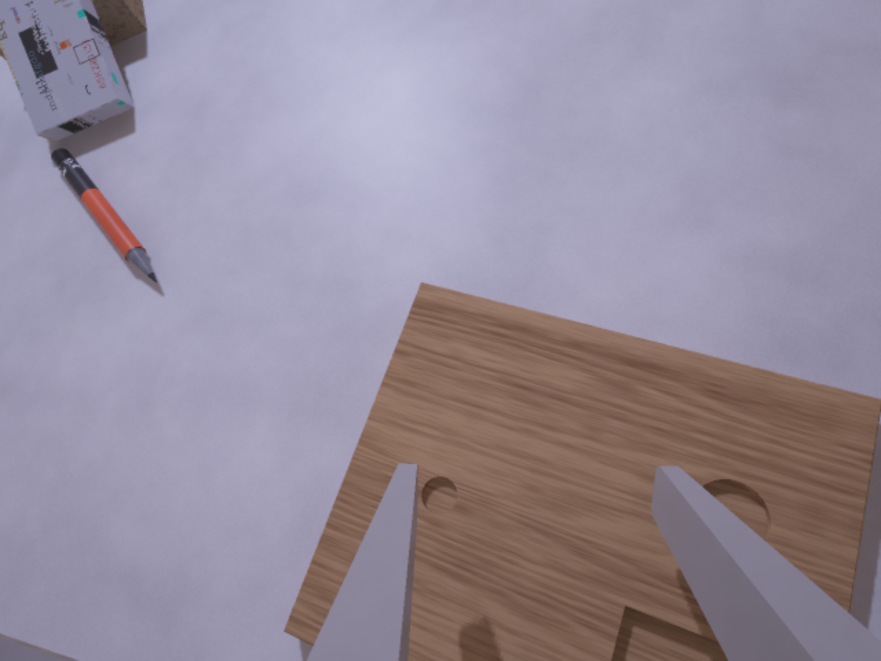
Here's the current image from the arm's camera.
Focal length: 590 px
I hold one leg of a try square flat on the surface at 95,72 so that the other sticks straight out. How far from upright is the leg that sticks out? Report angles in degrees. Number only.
25

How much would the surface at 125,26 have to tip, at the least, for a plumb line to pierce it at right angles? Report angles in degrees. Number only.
90

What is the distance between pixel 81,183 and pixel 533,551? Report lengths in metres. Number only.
0.26

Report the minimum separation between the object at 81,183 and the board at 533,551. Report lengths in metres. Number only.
0.12

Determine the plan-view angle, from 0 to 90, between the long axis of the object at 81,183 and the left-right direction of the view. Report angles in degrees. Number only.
48

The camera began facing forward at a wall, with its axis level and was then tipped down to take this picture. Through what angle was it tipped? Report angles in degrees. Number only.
66

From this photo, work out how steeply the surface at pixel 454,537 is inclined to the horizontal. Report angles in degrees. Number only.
0

